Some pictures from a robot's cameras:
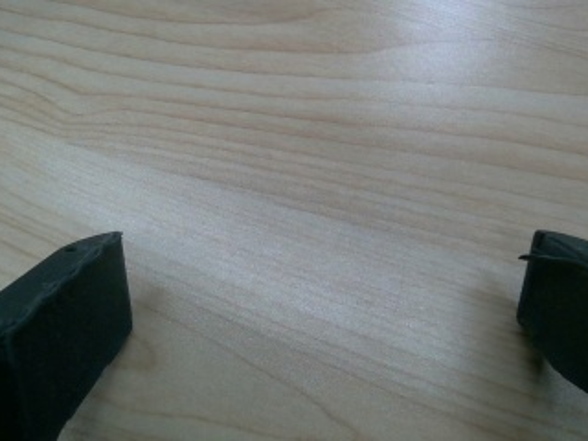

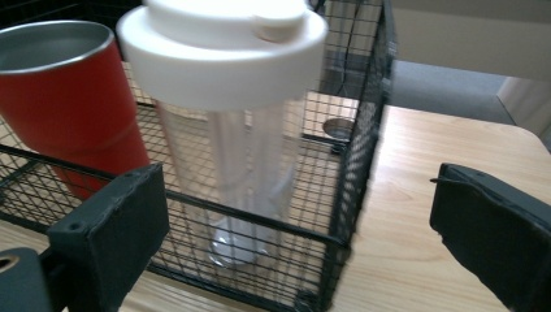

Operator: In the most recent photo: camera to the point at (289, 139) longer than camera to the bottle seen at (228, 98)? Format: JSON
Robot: {"answer": true}
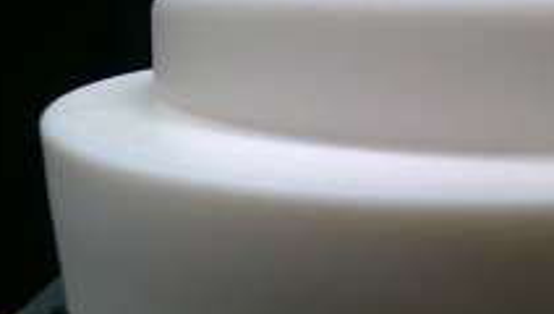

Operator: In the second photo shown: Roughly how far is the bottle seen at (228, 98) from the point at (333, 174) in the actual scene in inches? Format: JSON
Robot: {"answer_in": 8.6}
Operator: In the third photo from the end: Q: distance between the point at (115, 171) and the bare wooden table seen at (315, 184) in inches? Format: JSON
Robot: {"answer_in": 2.3}
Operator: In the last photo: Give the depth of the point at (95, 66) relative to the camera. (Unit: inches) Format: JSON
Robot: {"answer_in": 58.9}
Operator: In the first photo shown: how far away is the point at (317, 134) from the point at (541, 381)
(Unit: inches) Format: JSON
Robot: {"answer_in": 3.3}
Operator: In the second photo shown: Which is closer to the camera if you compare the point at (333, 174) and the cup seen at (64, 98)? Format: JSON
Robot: {"answer": "cup seen at (64, 98)"}
